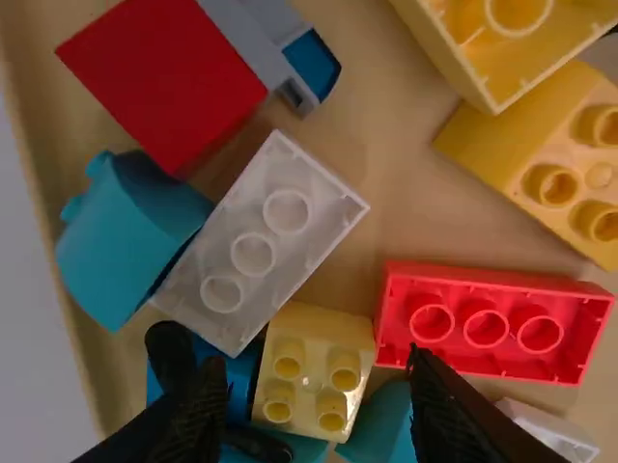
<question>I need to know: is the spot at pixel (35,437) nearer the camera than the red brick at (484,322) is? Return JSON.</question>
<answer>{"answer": false}</answer>
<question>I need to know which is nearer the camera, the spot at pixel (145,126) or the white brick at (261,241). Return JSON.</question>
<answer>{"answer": "spot at pixel (145,126)"}</answer>
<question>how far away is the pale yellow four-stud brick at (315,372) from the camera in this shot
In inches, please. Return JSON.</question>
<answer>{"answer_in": 4.5}</answer>
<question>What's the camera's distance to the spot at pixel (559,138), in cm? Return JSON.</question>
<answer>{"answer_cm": 8.7}</answer>
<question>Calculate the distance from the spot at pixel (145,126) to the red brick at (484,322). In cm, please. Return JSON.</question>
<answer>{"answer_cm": 10.8}</answer>
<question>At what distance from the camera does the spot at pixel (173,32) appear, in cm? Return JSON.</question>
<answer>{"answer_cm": 8.0}</answer>
